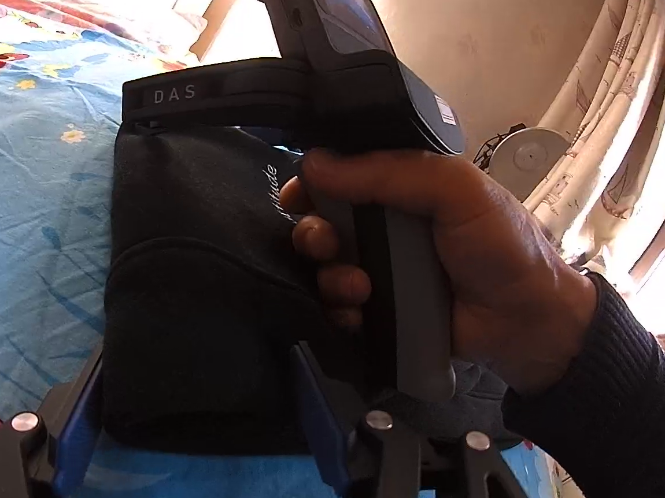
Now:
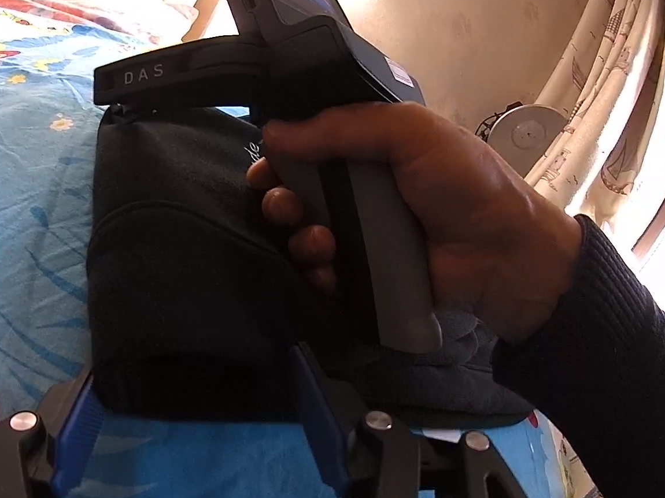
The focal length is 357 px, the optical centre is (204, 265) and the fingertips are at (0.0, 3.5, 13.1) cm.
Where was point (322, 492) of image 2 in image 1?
out of view
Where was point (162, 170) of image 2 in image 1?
[184, 193]
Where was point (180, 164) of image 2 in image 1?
[203, 189]
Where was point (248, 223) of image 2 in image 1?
[273, 256]
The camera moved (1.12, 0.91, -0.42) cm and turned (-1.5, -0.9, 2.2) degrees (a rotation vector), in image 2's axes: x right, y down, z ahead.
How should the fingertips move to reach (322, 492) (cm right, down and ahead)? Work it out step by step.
Match in image 1: out of view, so can't triangulate
Depth ≈ 12.4 cm
Right of the camera ≈ 5.0 cm
Down from the camera ≈ 9.7 cm
Offset = (right, down, depth) − fingertips = (5.0, 9.7, 12.4) − (0.0, 3.5, 13.1) = (5.0, 6.2, -0.7) cm
Between the fingers? no
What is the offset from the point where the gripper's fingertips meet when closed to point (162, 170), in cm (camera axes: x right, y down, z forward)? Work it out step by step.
Match in image 1: (184, 193)
Lens distortion: small
With the camera's turn undone = (184, 193) rotated by (1.5, 0.9, -2.2) degrees = (187, 184)
Parallax in x = 187 − 162 = 25 px
Pixels from centre = 187 − 204 = -17 px
Depth = (focal length × move right − pixels from centre × move ahead) / parallax = (357 × 1.12 − (-17) × (-0.42)) / 25 = (399.84 − 7.14) / 25 = 392.7 / 25 = 15.7 cm
Right of the camera = (x − centre x) × depth / focal length = (162 − 204) × 15.7 / 357 = -1.8 cm
Down from the camera = (y − centre y) × depth / focal length = (170 − 265) × 15.7 / 357 = -4.2 cm
Offset = (right, down, depth) − fingertips = (-1.8, -4.2, 15.7) − (0.0, 3.5, 13.1) = (-1.8, -7.7, 2.6) cm
Between the fingers? no
